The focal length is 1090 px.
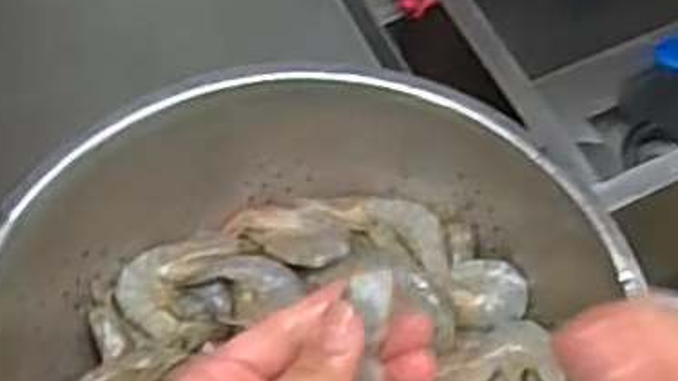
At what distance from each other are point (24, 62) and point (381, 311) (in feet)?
1.570

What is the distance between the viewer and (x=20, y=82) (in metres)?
0.797

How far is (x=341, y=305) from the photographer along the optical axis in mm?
410

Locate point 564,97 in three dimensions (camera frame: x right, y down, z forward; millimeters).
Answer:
(279, -115, 1328)

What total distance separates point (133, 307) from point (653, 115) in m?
0.880

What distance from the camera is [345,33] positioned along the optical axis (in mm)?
785

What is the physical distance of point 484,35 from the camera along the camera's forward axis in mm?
953

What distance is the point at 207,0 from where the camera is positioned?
812 millimetres

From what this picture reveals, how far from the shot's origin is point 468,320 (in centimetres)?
59.9

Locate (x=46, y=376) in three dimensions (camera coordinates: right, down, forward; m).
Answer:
(-0.150, 0.095, 0.580)

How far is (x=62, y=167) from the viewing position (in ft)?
1.860

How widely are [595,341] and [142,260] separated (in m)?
0.299

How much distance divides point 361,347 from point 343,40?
0.412 meters

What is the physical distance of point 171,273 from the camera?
61.8cm

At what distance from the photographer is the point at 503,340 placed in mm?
593

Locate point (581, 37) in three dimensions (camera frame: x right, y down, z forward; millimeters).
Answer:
(261, -165, 1155)

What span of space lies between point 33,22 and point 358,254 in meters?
0.346
